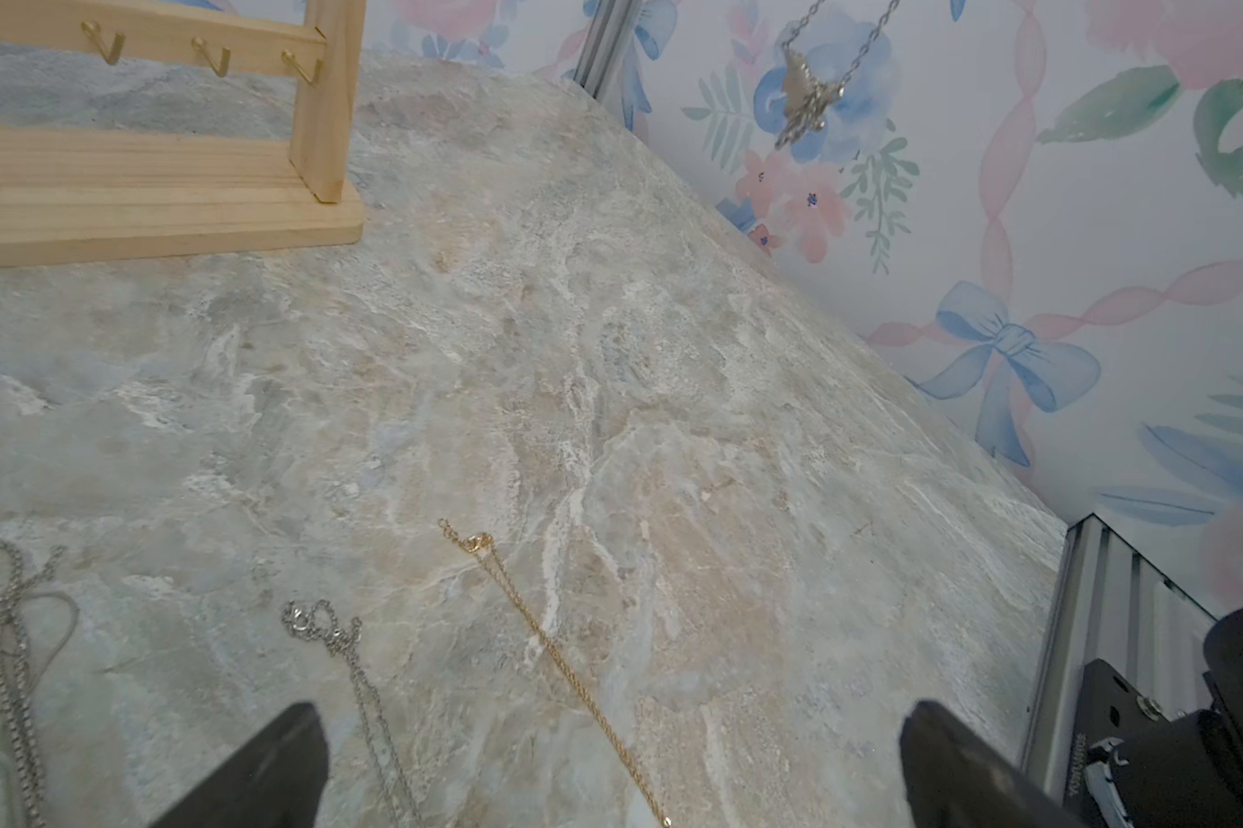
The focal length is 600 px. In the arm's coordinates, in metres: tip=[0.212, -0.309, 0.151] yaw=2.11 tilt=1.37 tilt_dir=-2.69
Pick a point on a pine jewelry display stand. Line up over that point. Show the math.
Pine jewelry display stand: pixel (51, 187)
Spot straight below the gripper: below the picture
Error right in the picture ≈ -0.241 m
Error up in the picture ≈ 0.233 m
Picture right, in the arm's axes = (cos(yaw), sin(yaw)) = (cos(2.11), sin(2.11)) = (-0.513, 0.858)
Picture up, in the arm's axes = (-sin(yaw), cos(yaw)) = (-0.858, -0.513)
Move = error right × picture right + error up × picture up = -0.241 × (-0.513, 0.858) + 0.233 × (-0.858, -0.513) = (-0.076, -0.326) m
Target = tip + move = (0.212, -0.309) + (-0.076, -0.326) = (0.136, -0.635) m
Distance to move = √((-0.076)² + (-0.326)²) = 0.335 m
Lined up before moving (within 0.02 m)? 0.335 ≥ 0.02, so no
